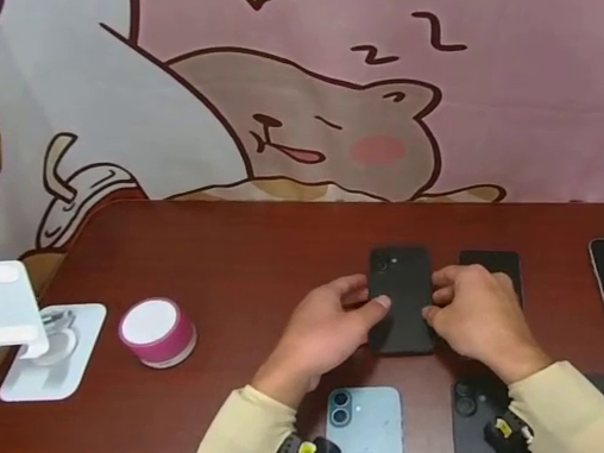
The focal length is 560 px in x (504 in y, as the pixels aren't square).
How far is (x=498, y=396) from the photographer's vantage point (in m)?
0.523

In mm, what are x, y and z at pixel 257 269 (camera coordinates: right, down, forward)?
(-52, 56, 686)

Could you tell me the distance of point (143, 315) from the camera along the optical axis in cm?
60.6

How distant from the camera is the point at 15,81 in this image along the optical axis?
0.605 metres

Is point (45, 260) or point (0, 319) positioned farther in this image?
point (45, 260)

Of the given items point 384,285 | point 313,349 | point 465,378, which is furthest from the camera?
point 384,285

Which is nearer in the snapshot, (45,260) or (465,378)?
(465,378)

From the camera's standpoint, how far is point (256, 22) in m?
0.511

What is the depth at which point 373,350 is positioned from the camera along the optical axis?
1.930ft

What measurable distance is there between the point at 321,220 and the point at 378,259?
0.114 m

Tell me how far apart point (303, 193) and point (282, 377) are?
32.7 centimetres

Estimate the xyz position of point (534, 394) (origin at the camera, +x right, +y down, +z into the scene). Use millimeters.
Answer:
(179, 144, 422)

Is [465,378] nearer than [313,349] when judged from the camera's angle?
No

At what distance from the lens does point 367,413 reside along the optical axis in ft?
1.783

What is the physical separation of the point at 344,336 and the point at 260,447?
11.3cm

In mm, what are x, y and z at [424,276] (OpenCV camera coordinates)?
(138, 62, 623)

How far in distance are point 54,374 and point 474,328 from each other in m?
0.449

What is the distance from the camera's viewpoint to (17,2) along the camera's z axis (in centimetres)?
54.3

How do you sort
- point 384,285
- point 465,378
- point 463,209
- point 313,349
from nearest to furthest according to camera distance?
point 313,349 → point 465,378 → point 384,285 → point 463,209

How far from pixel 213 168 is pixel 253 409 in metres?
0.373

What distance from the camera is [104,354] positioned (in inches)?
25.86

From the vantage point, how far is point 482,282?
505 millimetres

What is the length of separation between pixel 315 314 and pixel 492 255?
0.238 m
